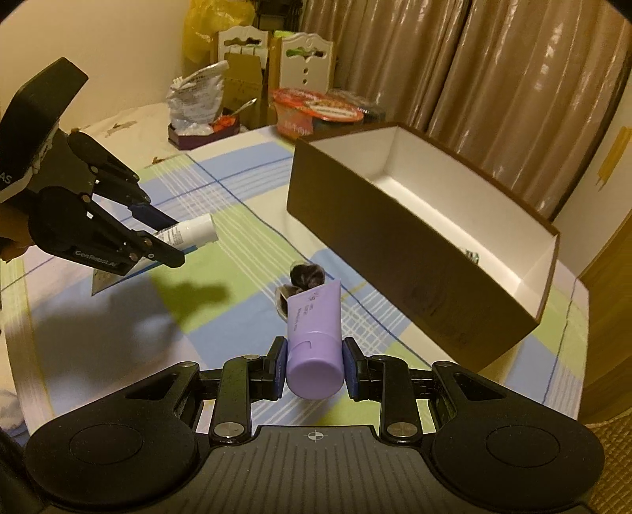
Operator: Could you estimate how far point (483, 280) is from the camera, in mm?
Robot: around 237 mm
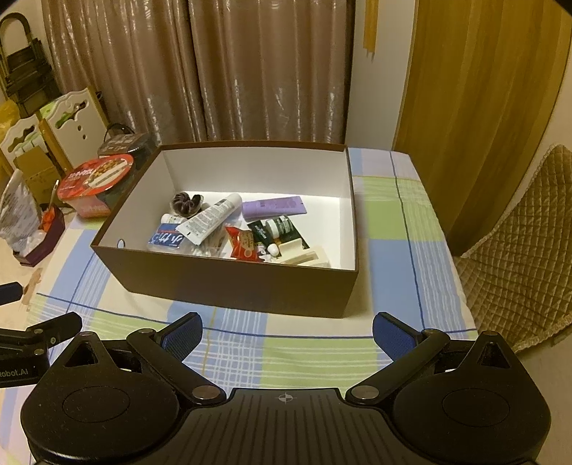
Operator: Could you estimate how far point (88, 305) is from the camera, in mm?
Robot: around 359 mm
